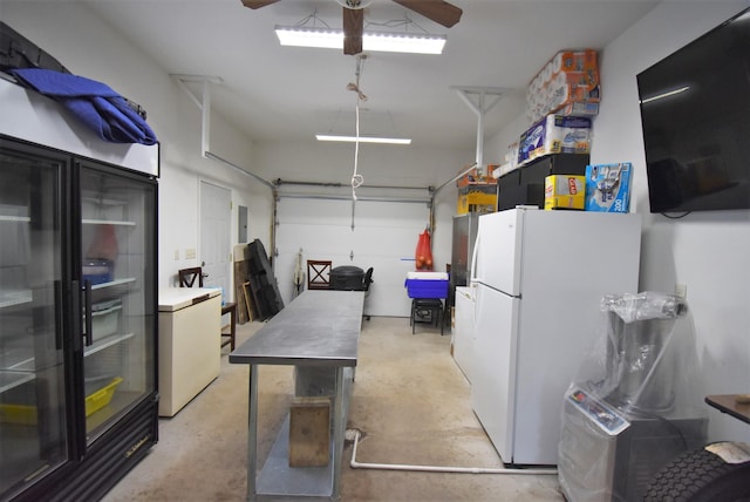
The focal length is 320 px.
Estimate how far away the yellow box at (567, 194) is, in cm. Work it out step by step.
Edges: (544, 192), (585, 192)
True size ≈ 26.5 cm
Size in pixels = 585 − 544 = 41 px
Depth = focal length × true size / size in pixels = 320 × 26.5 / 41 = 206.8 cm
